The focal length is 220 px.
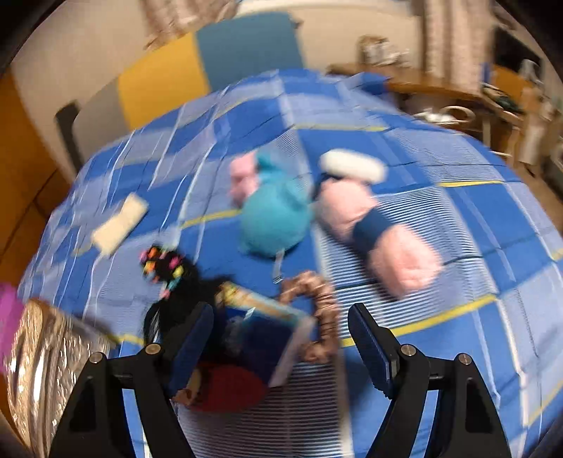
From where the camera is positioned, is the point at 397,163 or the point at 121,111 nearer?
the point at 397,163

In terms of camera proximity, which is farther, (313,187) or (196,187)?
(196,187)

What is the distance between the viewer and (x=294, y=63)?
58.4cm

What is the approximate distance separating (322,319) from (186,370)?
0.350 feet

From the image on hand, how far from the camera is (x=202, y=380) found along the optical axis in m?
0.114

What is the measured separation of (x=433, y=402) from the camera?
0.099 meters

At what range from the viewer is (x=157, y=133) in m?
0.530

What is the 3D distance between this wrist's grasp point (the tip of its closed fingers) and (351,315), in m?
0.043

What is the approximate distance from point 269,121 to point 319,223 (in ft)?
0.787

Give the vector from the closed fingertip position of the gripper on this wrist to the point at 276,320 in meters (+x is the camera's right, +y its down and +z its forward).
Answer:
(-0.004, 0.010, 0.004)

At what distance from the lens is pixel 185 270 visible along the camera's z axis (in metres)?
0.186

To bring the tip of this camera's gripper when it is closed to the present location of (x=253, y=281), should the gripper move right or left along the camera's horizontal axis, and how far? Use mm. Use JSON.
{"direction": "left", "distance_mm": 26}

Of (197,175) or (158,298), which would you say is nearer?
(158,298)

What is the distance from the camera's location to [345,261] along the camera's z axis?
19.0 cm

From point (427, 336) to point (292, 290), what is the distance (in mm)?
121

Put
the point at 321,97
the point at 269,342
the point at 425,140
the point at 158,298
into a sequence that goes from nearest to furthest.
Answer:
the point at 269,342
the point at 158,298
the point at 425,140
the point at 321,97

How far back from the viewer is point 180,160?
439mm

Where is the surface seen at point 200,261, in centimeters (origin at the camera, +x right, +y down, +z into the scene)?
(-8.7, 1.6, 22.5)

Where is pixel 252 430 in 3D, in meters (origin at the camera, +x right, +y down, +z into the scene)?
(-0.021, 0.136, 0.116)

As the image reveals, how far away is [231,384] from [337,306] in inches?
3.74

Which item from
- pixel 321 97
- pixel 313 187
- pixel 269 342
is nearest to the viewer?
pixel 269 342

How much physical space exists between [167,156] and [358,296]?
547mm

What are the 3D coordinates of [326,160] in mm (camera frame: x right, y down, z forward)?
(42, -79, 183)

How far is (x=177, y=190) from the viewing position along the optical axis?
12.61 inches

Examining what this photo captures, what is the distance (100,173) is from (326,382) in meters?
0.747

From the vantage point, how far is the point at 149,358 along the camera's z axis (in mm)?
62

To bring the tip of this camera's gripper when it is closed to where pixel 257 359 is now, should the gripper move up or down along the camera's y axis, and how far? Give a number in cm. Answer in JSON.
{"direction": "down", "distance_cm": 3.2}
